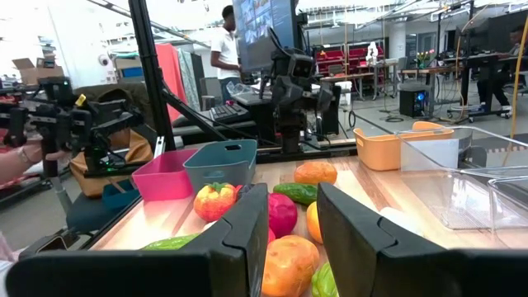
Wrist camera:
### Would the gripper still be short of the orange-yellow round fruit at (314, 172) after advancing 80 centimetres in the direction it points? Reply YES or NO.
NO

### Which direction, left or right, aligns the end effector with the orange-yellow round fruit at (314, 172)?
right

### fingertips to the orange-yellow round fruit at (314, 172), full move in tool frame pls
8.5 centimetres to the right, 17.7 centimetres down and 39.5 centimetres forward

